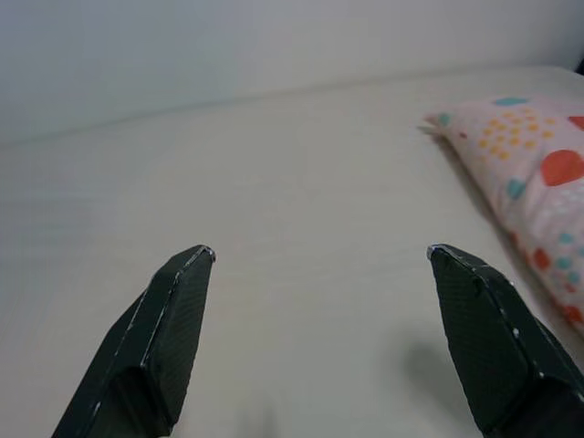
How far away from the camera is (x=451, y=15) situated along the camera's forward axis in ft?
2.920

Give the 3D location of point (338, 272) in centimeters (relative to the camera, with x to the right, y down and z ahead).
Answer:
(5.4, 6.6, 50.4)

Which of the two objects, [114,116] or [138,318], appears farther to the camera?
[114,116]

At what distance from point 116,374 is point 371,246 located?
488 millimetres

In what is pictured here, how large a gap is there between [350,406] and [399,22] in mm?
829

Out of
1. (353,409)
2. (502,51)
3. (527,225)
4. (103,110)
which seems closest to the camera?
(353,409)

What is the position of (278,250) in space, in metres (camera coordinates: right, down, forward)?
(-0.027, 0.040, 0.541)

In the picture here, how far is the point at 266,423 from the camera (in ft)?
1.206

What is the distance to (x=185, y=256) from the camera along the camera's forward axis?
0.100 meters

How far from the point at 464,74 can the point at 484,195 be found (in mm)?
532

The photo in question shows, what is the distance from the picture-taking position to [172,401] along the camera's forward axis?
77 mm

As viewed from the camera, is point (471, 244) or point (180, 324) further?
point (471, 244)

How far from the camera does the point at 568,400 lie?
6.3 centimetres

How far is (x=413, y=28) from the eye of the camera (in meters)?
0.888

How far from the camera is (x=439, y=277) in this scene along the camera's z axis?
108 millimetres

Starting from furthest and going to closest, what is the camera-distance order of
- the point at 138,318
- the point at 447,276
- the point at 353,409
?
the point at 353,409 → the point at 447,276 → the point at 138,318

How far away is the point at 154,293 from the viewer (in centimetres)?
8.1

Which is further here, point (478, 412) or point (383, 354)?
point (383, 354)

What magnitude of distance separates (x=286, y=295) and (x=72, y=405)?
0.423m

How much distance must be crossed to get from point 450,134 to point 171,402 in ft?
2.285

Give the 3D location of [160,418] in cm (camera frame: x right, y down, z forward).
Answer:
(-2.7, 3.8, 7.5)

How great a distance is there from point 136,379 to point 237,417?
34.9 cm

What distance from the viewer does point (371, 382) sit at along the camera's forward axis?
39.1 centimetres
